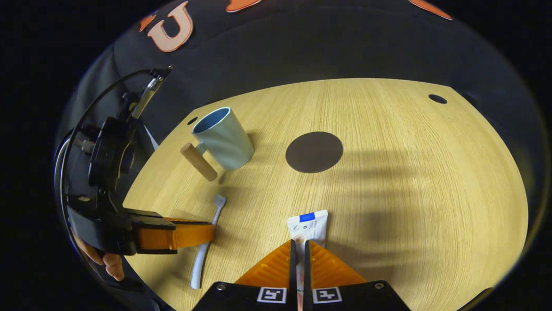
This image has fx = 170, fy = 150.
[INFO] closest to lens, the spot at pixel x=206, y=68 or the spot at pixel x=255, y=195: the spot at pixel x=255, y=195
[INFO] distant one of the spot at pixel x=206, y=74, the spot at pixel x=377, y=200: the spot at pixel x=206, y=74
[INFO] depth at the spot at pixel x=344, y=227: 0.146m
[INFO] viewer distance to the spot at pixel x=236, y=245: 0.173m
